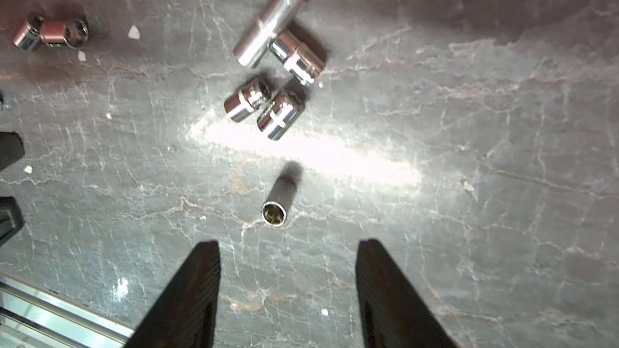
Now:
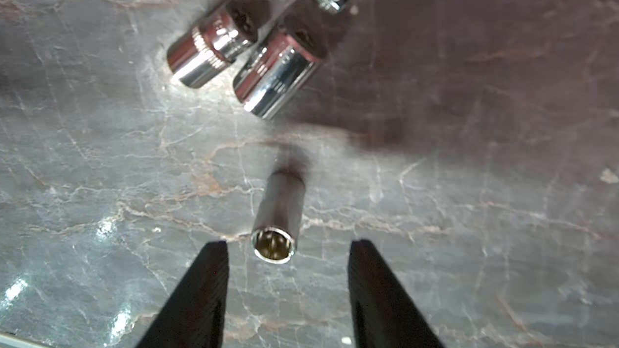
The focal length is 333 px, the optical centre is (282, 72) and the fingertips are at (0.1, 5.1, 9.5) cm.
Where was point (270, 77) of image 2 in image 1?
[277, 119]
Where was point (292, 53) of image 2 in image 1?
[288, 106]
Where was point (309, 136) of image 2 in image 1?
[298, 155]
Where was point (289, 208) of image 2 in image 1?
[286, 202]
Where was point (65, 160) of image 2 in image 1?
[153, 166]
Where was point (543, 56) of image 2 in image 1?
[418, 114]
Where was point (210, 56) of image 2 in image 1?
[246, 106]
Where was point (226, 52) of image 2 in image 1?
[255, 104]
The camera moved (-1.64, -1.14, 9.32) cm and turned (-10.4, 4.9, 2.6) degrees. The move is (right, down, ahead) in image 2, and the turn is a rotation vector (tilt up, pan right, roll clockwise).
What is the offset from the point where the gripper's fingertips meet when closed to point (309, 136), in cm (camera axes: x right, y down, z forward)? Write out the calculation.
Same point in image 1: (298, 155)
Lens distortion: small, but non-square pixels can throw off triangulation
Depth: about 11.9 cm
Right of the camera: about 1.0 cm
Down from the camera: about 2.1 cm
From the fingertips = (right, down, depth) - fingertips = (1.0, 2.1, 11.9) - (0.1, 5.1, 9.5) = (0.9, -3.0, 2.4) cm
Would the fingertips close on that exact spot? no
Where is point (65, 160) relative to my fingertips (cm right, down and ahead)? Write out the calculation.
Same point in image 1: (153, 166)
Lens distortion: small
Without the rotation = (153, 166) rotated by (10.4, -4.9, -2.6) degrees = (127, 112)
Shift in x = 127 - 65 = 62 px
Pixels from centre = 127 - 282 = -155 px
Depth = (focal length * move right - pixels from centre * move ahead) / shift = (333 * (-1.64) - (-155) * 9.32) / 62 = (-546.12 - (-1444.6)) / 62 = 898.48 / 62 = 14.5 cm
Right of the camera: about -9.5 cm
Down from the camera: about 3.6 cm
From the fingertips = (right, down, depth) - fingertips = (-9.5, 3.6, 14.5) - (0.1, 5.1, 9.5) = (-9.6, -1.5, 5.0) cm
Would the fingertips close on that exact spot? no
